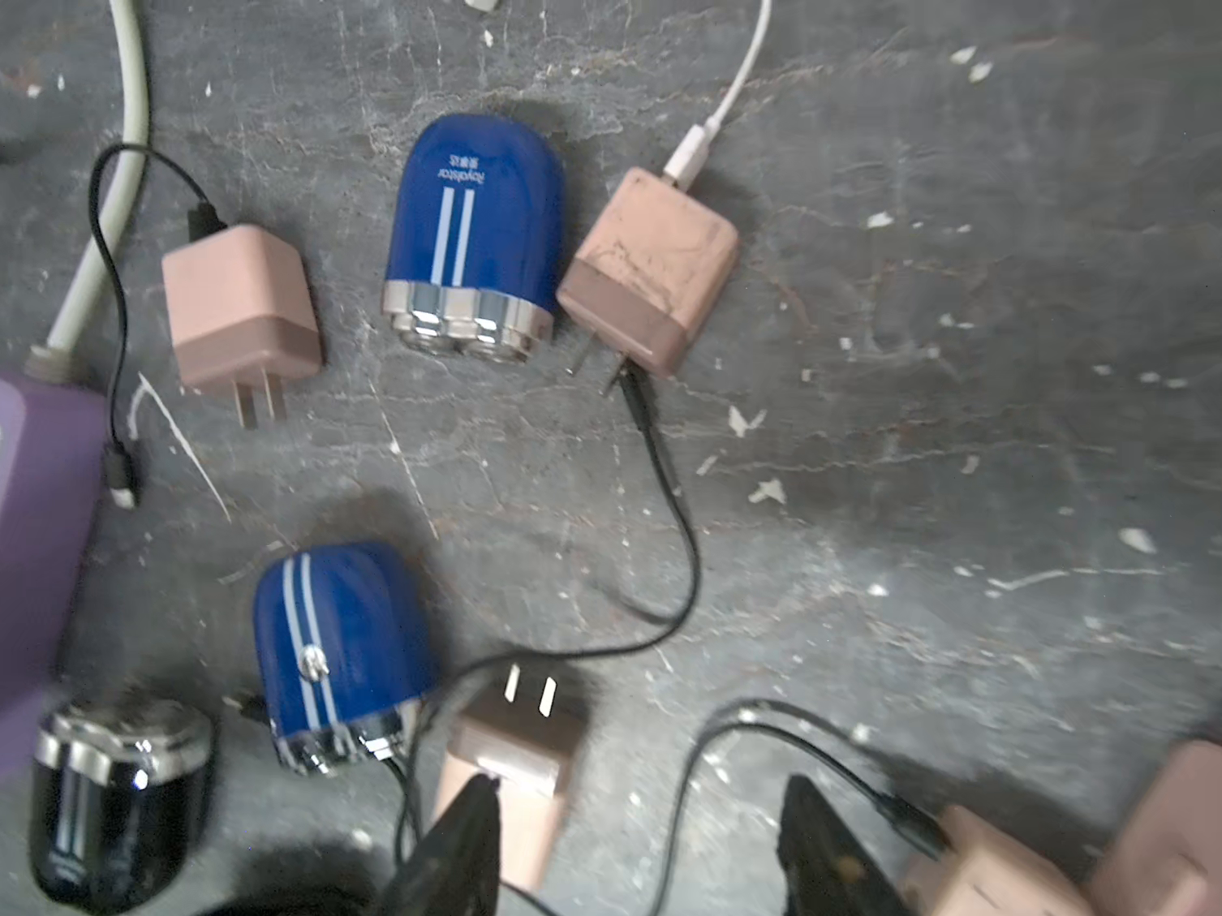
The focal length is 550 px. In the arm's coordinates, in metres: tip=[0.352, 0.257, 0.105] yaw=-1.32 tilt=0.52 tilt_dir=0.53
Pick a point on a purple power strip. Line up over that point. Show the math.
Purple power strip: pixel (23, 599)
Where the gripper would land: (692, 653)
Error right in the picture ~ -0.249 m
Error up in the picture ~ 0.013 m
Picture right, in the arm's axes = (cos(yaw), sin(yaw)) = (cos(-1.32), sin(-1.32)) = (0.248, -0.969)
Picture up, in the arm's axes = (-sin(yaw), cos(yaw)) = (0.969, 0.248)
Move = error right * picture right + error up * picture up = -0.249 * (0.248, -0.969) + 0.013 * (0.969, 0.248) = (-0.049, 0.245) m
Target = tip + move = (0.352, 0.257) + (-0.049, 0.245) = (0.303, 0.502) m
Distance to move = sqrt((-0.049)**2 + 0.245**2) = 0.250 m
Lined up to begin with (within 0.02 m)? 0.250 >= 0.02, so no
